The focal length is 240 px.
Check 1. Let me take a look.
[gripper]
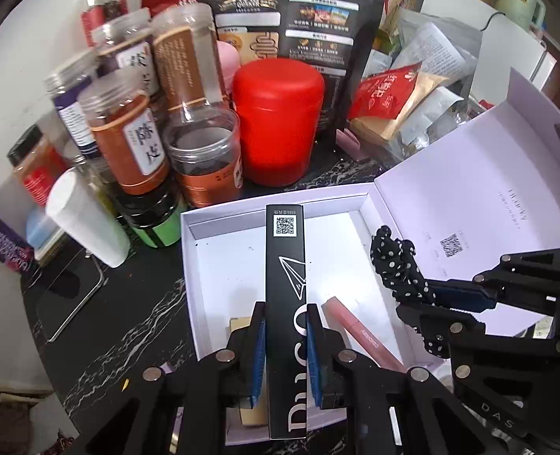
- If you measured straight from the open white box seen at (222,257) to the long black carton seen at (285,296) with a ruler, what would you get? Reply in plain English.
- Somewhere around 7.0 inches.
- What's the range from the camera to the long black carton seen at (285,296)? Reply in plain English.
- 4.0 inches or so.
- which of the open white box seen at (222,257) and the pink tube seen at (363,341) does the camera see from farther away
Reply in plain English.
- The open white box is more distant.
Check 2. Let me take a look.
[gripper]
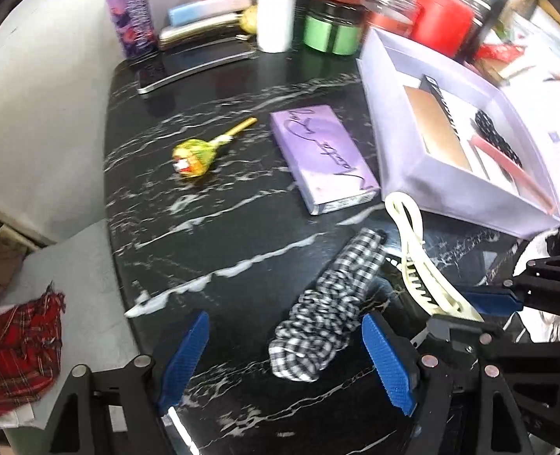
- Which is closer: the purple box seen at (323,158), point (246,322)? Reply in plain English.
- Point (246,322) is closest.
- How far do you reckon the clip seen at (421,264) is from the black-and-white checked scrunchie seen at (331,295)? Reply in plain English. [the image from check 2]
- Straight line: 2.2 inches.
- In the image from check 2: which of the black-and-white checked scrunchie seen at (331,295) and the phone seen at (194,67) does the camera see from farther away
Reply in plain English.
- The phone, by depth.
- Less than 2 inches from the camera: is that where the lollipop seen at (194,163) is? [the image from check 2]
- no
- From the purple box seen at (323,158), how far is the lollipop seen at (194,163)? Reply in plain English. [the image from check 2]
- Looks like 3.4 inches.
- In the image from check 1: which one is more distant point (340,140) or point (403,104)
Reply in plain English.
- Point (340,140), it's more distant.
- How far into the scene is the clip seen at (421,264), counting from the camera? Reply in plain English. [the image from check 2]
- About 4.8 inches.
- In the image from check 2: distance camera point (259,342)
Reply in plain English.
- Looks like 5.0 inches.
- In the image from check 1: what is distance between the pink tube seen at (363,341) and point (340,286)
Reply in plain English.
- Roughly 2.9 inches in a straight line.
